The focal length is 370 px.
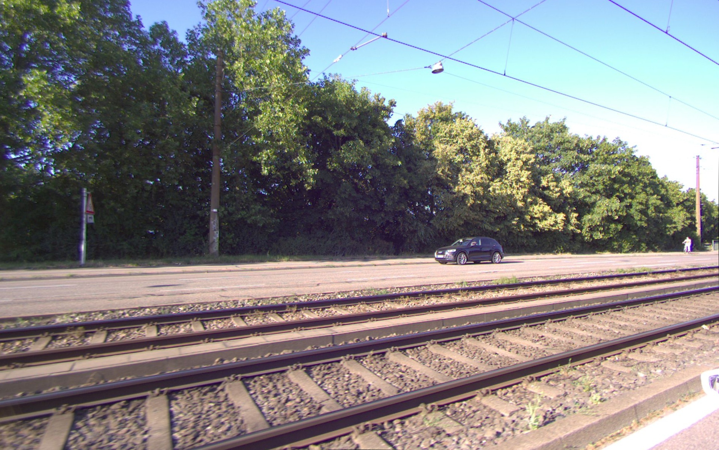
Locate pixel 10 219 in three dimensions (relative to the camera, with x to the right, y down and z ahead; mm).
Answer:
(-18002, -388, 18875)

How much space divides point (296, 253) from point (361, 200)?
5.40 meters

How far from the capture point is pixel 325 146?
84.6 ft

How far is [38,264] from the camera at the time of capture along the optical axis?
16406 millimetres

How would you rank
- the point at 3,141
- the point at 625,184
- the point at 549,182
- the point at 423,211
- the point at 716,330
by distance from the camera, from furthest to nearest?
the point at 625,184
the point at 549,182
the point at 423,211
the point at 3,141
the point at 716,330

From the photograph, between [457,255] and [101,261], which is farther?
[457,255]

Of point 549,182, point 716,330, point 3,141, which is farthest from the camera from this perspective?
point 549,182

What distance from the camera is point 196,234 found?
72.6ft

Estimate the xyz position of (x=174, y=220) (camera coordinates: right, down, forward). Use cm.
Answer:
(-1102, -42, 2165)

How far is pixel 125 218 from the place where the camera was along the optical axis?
20.2 metres

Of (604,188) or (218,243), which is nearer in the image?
(218,243)

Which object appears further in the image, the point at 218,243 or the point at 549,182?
the point at 549,182

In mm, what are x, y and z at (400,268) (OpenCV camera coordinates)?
(1719, 1772, 16562)

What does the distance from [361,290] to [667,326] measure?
5770 mm

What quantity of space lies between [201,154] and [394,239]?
15.6 meters

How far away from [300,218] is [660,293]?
21214mm

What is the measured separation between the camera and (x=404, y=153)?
3284 cm

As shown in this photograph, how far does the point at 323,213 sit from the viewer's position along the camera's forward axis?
25678mm

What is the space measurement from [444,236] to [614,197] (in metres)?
19.8

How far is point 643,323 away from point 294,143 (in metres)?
18.1

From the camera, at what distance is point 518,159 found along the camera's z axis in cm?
3244

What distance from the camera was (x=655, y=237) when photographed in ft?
139

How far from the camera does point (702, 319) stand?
6375mm
